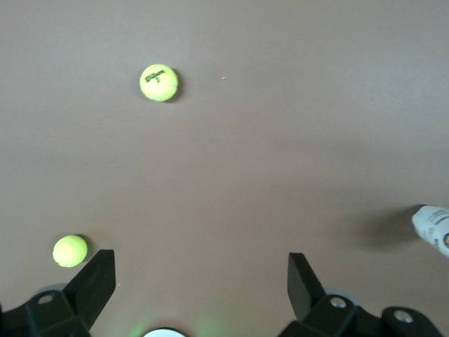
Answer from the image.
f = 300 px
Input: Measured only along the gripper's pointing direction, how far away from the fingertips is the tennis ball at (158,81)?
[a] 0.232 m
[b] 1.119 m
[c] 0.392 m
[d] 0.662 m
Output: c
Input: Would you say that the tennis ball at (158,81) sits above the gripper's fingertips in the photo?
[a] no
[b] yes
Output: b
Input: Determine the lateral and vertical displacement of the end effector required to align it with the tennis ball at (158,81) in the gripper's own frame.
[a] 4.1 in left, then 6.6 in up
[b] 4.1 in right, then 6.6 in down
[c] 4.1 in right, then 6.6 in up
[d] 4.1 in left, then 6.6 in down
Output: a
